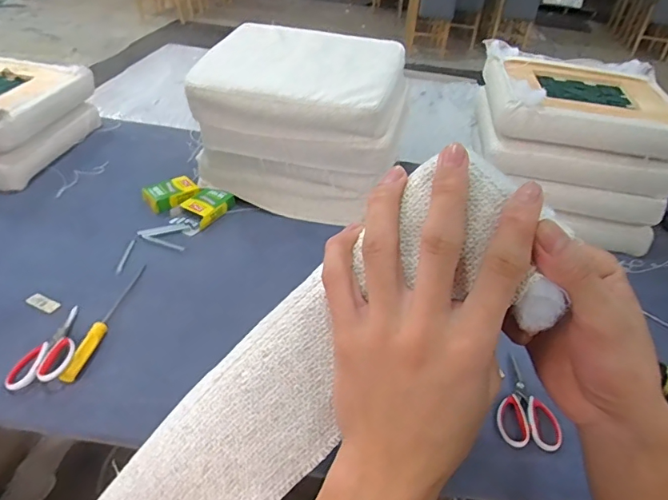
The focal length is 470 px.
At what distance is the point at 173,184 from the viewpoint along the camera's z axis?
4.125 feet

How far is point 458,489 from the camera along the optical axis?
713mm

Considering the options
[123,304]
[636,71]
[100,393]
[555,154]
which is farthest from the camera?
[636,71]

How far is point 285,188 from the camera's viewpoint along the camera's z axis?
1.210 metres

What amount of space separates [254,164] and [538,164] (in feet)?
2.267

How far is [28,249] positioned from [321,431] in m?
1.012

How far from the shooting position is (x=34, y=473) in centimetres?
143.5

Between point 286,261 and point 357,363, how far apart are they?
788 mm

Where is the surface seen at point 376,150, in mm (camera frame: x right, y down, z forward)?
(100, -231, 1080)

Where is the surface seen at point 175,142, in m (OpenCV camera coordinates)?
(-0.501, -0.343, 1.530)

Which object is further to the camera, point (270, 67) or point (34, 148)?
point (34, 148)

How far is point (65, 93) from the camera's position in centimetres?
136.8

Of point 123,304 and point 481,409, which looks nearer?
point 481,409

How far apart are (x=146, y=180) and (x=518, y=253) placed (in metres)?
1.267

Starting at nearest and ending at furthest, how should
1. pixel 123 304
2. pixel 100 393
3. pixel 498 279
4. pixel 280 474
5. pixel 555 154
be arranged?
pixel 498 279 → pixel 280 474 → pixel 100 393 → pixel 123 304 → pixel 555 154

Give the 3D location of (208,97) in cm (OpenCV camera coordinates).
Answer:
(-27.6, -34.0, 105.9)

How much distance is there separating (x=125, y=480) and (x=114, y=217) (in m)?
0.973

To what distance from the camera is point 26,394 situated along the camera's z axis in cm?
78.3

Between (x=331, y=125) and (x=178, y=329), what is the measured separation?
0.530 m

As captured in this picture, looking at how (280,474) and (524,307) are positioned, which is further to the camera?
(280,474)

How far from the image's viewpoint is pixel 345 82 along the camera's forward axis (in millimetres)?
1067

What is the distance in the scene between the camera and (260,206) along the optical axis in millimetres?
1244

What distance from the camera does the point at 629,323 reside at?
0.243 metres
